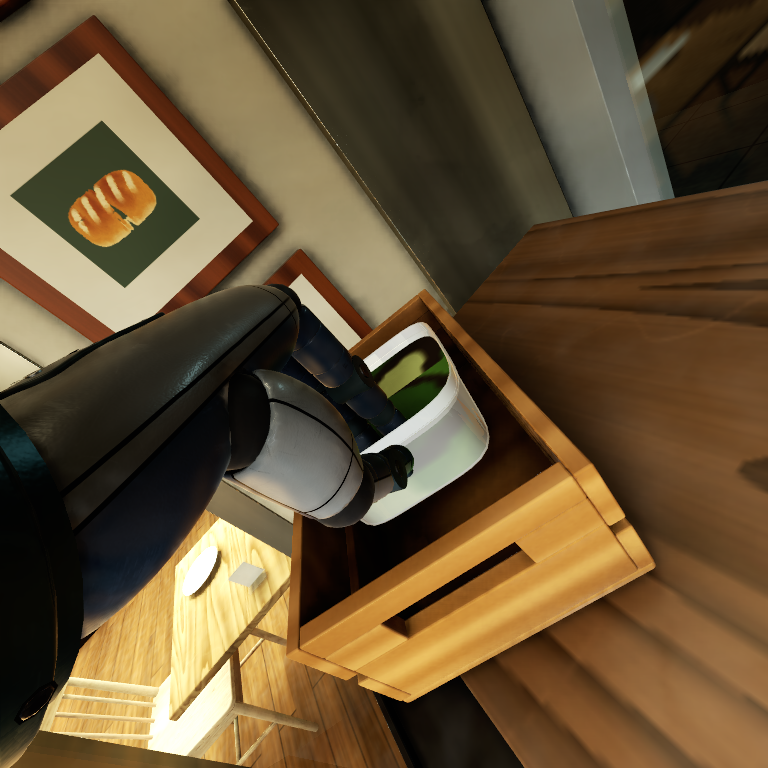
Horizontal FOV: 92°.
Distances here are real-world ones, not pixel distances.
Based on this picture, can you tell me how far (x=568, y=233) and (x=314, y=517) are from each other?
0.37m

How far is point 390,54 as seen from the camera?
1.742 feet

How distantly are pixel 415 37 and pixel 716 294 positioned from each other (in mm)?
577

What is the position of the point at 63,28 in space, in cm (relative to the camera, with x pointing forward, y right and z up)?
(39.0, -33.7, 37.3)

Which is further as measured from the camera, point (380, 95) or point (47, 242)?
point (380, 95)

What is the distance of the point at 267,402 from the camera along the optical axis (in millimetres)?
83

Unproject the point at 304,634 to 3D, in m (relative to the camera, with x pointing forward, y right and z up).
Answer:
(0.140, -0.030, -0.094)

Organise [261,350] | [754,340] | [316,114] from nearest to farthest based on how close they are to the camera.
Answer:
[261,350] < [754,340] < [316,114]

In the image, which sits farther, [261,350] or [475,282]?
[475,282]

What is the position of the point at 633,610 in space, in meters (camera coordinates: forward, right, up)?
(0.148, 0.100, -0.090)

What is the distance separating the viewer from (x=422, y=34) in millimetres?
545

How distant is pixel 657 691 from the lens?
5.11 inches

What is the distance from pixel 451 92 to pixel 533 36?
5.80 inches

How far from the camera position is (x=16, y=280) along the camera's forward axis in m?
0.40

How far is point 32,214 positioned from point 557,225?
21.82 inches

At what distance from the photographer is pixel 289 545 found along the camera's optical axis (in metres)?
0.64

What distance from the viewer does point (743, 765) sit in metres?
0.11

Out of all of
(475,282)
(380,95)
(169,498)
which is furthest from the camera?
(475,282)

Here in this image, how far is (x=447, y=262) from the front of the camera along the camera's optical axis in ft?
2.13

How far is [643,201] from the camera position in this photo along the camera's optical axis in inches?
26.37

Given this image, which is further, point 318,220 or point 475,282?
point 475,282

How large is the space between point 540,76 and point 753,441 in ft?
2.31

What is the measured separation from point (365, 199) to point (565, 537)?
1.858 ft
